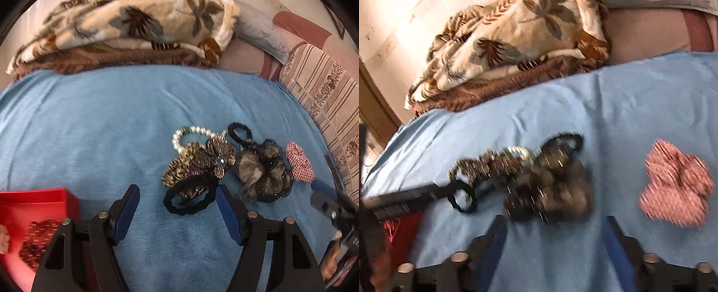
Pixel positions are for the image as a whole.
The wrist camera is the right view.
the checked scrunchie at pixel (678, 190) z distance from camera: 5.0 inches.
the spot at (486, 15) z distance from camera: 22.2 inches.
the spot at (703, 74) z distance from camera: 10.8 inches.
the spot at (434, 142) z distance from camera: 19.9 inches.
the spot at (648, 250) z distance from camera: 5.0 inches.
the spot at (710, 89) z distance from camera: 9.2 inches.
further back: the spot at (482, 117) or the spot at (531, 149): The spot at (482, 117).
